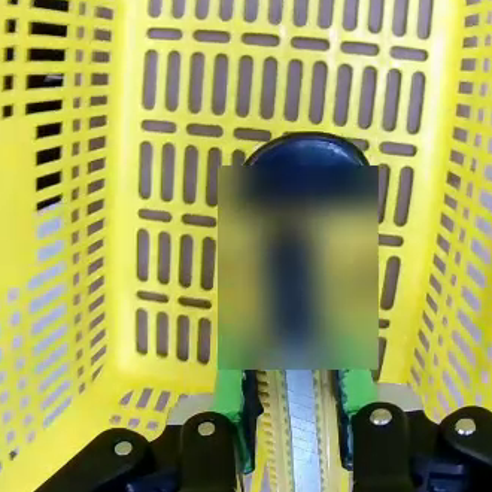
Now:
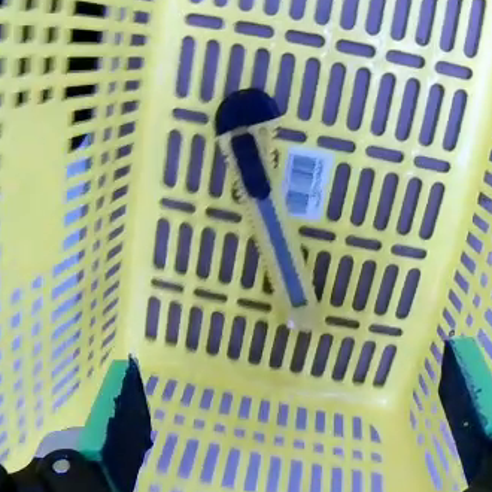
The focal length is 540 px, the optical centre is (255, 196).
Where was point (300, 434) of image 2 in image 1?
hidden
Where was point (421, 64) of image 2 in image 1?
[376, 52]
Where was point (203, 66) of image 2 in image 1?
[167, 76]
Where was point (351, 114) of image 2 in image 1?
[312, 108]
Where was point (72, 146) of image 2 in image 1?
[38, 160]
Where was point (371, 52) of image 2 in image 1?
[326, 46]
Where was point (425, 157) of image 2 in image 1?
[390, 142]
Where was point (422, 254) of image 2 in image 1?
[399, 241]
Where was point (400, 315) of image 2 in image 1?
[385, 306]
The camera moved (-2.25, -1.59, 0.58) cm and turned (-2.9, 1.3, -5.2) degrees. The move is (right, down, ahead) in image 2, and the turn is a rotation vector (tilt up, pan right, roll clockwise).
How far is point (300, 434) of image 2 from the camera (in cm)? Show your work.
Same point in image 1: hidden, so can't triangulate
Depth ≈ 30.5 cm
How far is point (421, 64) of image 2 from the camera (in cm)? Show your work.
Same point in image 1: (376, 52)
Lens distortion: too large to triangulate
Depth ≈ 27.9 cm
